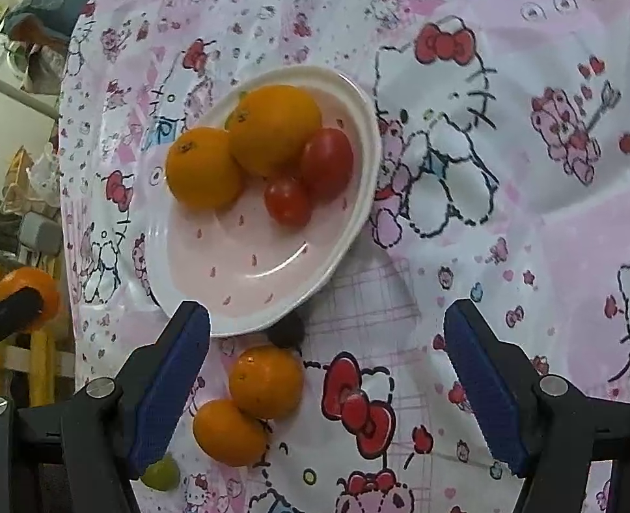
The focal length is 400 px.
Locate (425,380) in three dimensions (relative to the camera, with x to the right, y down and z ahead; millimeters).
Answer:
(51, 59, 176)

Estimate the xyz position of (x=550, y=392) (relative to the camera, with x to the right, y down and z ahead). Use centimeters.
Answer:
(4.9, 3.0, 7.1)

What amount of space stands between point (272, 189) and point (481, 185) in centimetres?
12.2

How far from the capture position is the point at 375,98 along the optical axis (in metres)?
0.24

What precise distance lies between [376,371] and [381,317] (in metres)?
0.03

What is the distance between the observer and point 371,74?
24.1cm

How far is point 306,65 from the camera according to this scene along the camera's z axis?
0.26m

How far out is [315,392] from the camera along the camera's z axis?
0.715ft

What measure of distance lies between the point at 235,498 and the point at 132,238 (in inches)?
9.29

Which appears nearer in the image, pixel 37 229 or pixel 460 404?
pixel 460 404

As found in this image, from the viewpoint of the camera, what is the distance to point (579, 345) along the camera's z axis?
0.450 ft

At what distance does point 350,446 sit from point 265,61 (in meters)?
0.28

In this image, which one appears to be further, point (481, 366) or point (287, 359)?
point (287, 359)

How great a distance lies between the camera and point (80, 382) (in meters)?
0.33

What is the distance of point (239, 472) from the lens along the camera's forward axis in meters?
0.23

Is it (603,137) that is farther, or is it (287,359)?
(287,359)

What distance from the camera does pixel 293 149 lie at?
23.8cm

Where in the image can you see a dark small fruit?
(287, 330)
